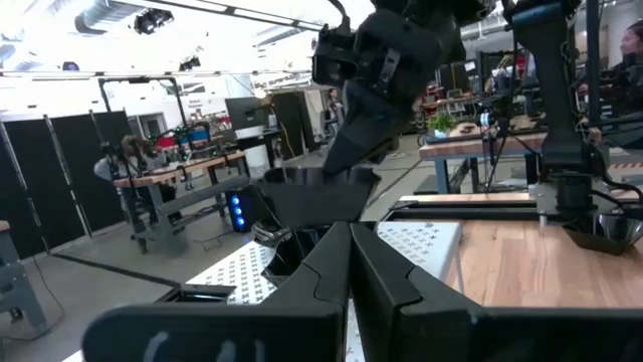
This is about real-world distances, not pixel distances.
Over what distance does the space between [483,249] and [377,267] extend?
0.61 meters

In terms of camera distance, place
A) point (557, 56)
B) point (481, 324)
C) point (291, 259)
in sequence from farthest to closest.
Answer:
point (557, 56) → point (291, 259) → point (481, 324)

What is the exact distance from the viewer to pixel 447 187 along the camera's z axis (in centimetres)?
185.2

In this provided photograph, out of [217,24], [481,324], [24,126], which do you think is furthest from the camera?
[217,24]

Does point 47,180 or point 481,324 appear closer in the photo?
point 481,324

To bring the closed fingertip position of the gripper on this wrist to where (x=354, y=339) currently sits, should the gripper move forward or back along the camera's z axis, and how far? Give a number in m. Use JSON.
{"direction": "forward", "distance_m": 0.098}

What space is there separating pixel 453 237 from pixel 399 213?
0.51m

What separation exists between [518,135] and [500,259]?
4.329 ft

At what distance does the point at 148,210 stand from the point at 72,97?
6.718 feet

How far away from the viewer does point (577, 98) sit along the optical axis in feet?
1.79

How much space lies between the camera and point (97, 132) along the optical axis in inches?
156.93

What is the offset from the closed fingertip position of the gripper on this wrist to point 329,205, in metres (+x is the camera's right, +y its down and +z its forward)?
(-0.005, 0.001, 0.189)

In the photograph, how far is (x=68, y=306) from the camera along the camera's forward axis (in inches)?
102.65

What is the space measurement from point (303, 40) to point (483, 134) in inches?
170.67

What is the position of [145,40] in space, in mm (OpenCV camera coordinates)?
(-2555, -2049, 4619)

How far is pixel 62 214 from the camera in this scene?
377.2 centimetres

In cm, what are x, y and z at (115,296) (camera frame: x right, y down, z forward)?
(-170.2, 91.6, 263.0)

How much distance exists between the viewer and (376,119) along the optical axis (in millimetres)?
287

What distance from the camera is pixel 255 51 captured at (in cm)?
518.1

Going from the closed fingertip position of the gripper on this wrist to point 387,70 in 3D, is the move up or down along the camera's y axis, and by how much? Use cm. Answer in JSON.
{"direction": "up", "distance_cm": 10.9}

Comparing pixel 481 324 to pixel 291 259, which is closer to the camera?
pixel 481 324

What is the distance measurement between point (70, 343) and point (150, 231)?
1473 millimetres

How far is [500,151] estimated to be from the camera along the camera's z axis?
1.66 meters

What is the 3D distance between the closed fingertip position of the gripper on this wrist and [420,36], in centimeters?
18.5

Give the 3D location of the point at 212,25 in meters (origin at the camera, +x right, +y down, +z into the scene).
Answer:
(-1.688, -2.403, 4.915)

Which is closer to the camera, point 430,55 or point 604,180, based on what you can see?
point 430,55

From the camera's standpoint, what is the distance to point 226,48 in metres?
5.03
